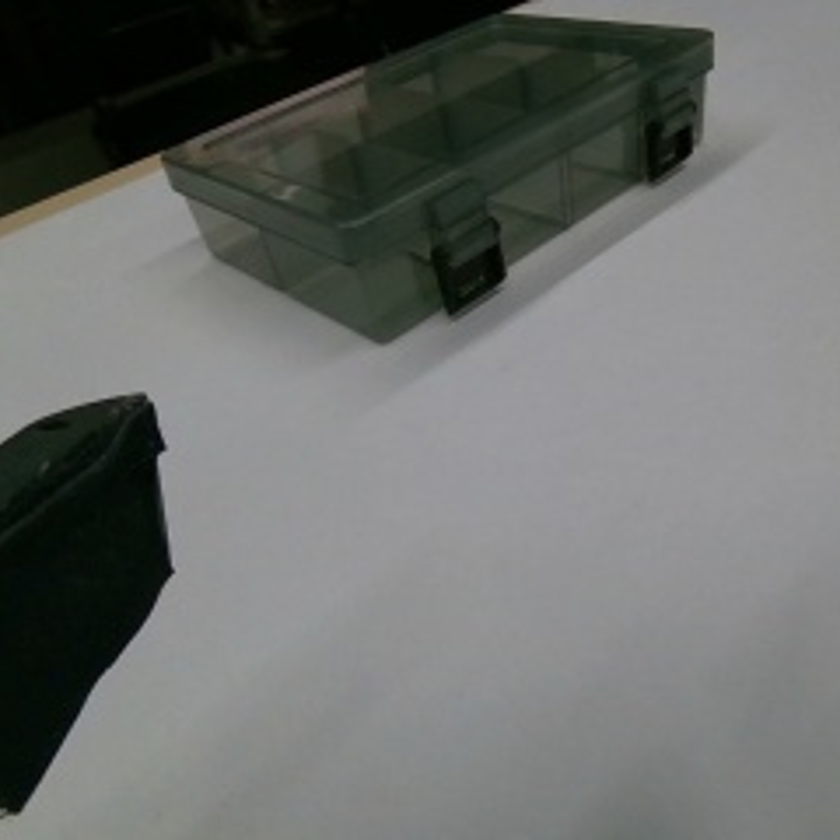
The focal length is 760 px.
the box at (414, 211) distance to camera ... 24.0 cm.
the latch at (470, 271) camera depth ... 26.2 cm.
the latch at (470, 271) actual length ... 3.9 cm.
